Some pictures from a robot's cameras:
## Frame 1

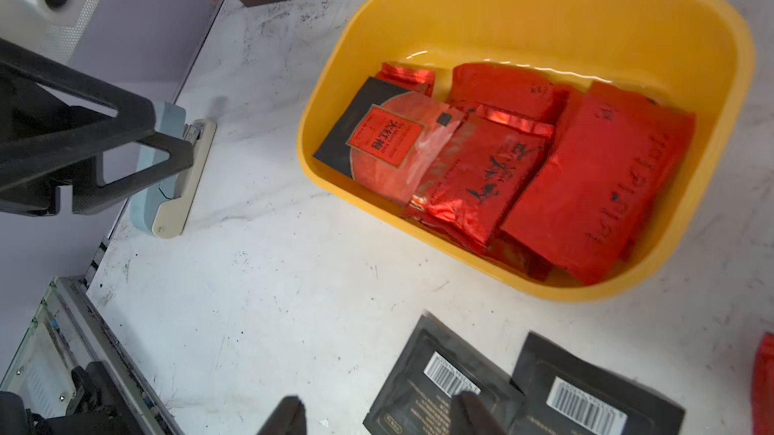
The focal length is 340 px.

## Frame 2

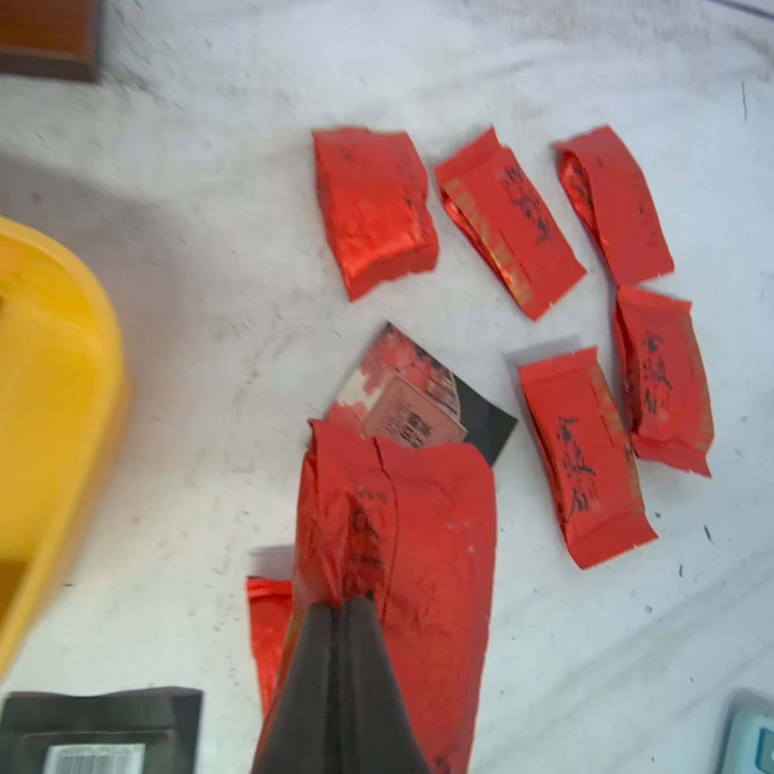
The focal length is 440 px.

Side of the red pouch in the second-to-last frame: right.
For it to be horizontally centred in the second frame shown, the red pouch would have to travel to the left.
